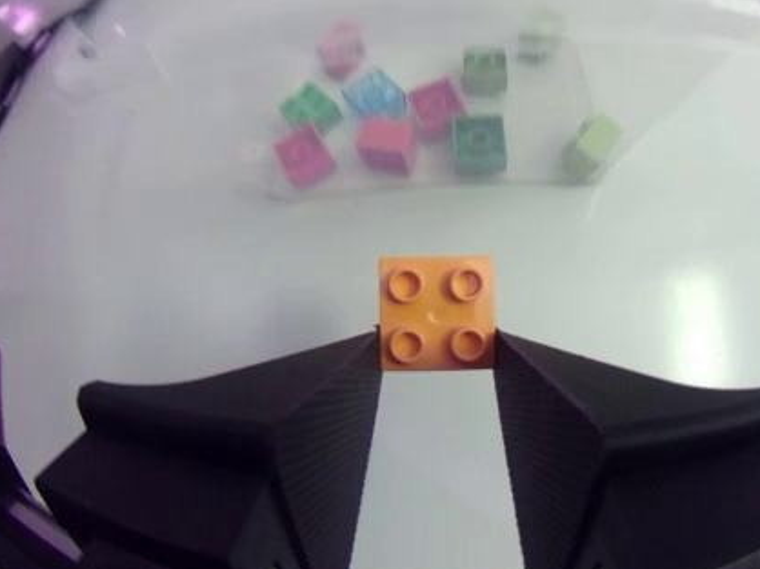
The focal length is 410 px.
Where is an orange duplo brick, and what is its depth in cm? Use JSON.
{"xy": [435, 313], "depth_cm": 10.3}
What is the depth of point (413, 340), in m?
0.102
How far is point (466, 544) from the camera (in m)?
0.189
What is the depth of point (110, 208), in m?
0.282
